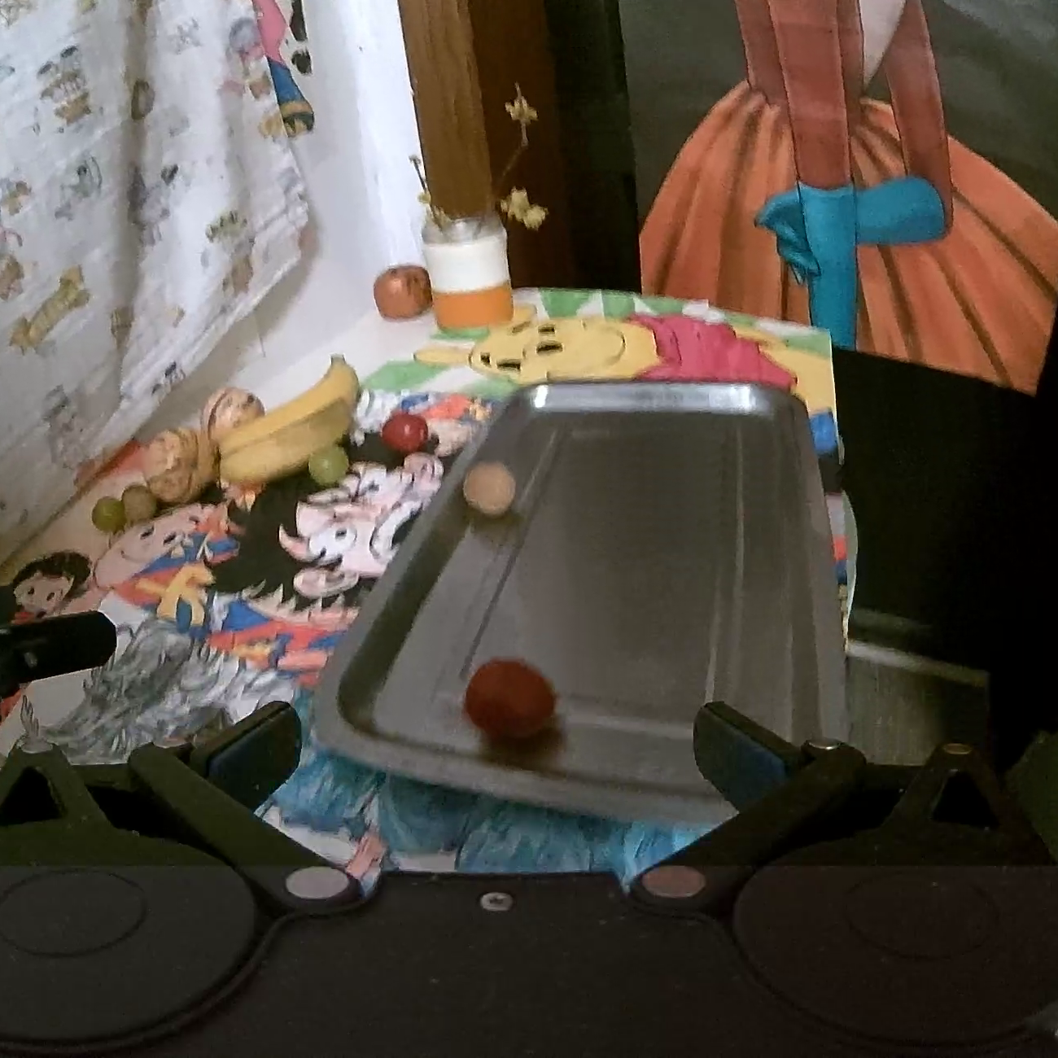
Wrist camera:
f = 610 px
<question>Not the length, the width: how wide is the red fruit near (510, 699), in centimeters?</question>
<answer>3.3</answer>
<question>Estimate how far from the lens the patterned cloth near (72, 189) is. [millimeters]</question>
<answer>283</answer>
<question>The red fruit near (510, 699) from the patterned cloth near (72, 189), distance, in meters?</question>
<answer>0.435</answer>
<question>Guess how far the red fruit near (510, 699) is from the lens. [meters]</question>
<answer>0.210</answer>
